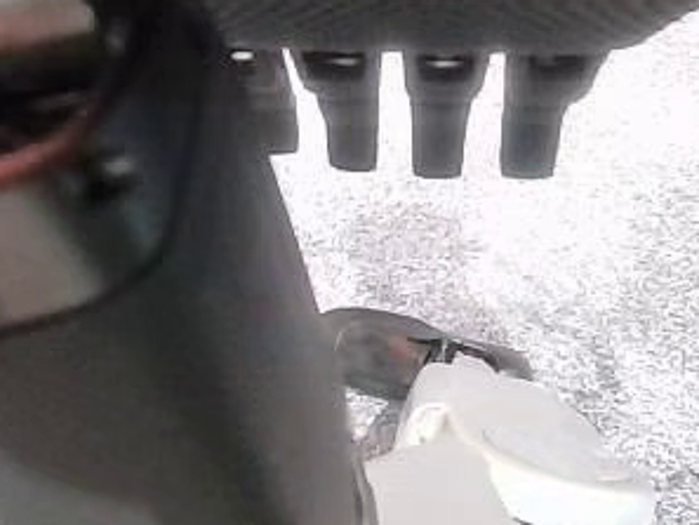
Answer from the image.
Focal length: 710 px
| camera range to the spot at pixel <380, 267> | 23 in |
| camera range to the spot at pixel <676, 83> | 22 in |
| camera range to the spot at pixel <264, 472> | 3 in |
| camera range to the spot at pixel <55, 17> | 2 in |
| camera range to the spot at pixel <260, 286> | 3 in |
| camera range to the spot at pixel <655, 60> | 22 in |
